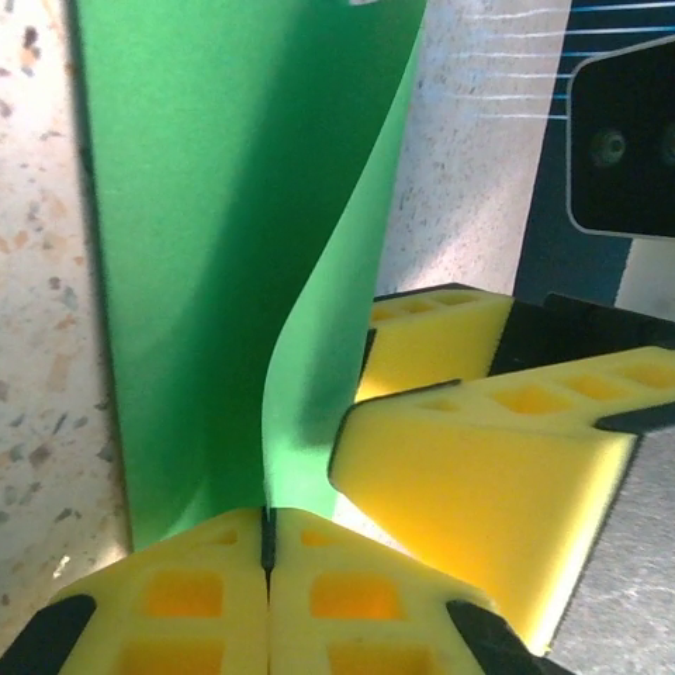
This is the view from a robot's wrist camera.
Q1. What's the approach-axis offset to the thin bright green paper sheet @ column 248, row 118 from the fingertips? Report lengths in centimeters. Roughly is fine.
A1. 3

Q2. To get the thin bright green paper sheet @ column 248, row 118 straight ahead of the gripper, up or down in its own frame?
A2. up

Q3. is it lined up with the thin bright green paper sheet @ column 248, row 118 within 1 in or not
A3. No

